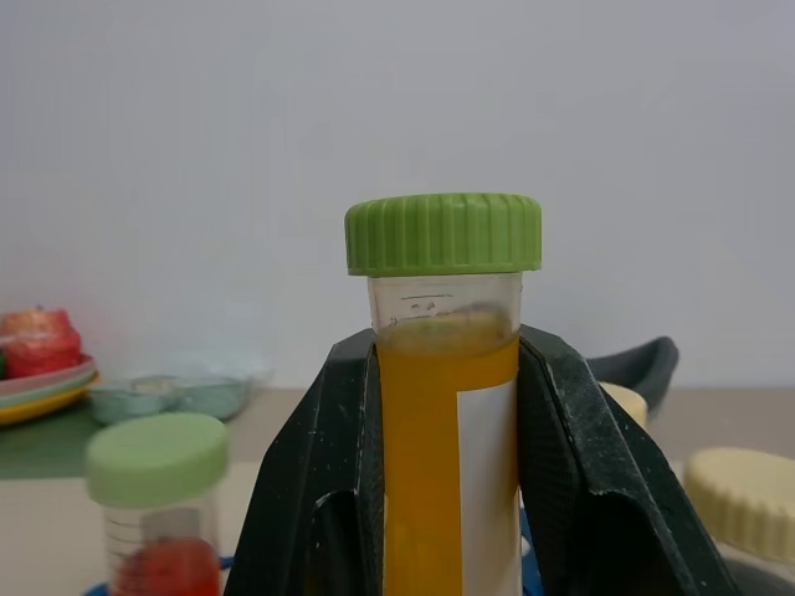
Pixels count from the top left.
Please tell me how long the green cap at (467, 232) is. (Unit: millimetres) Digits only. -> 30
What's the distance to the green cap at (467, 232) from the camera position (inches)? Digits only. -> 2.7
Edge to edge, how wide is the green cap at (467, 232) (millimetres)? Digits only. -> 11
